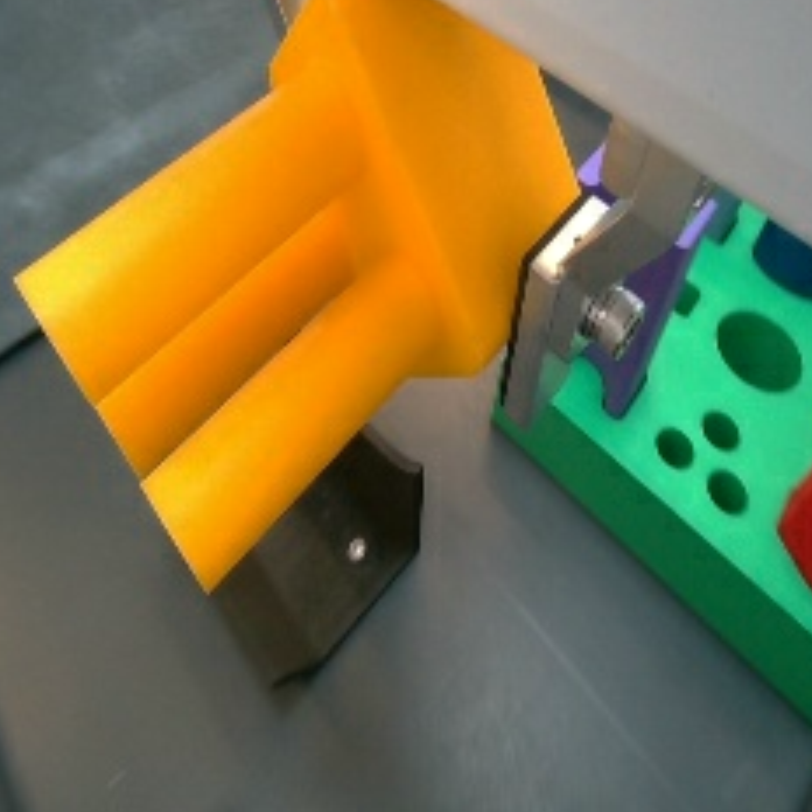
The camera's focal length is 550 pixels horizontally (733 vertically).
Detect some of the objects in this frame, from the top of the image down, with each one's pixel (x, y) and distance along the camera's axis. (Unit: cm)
1. purple plastic part: [659, 285], 26.2 cm
2. black plastic bracket: [341, 544], 33.1 cm

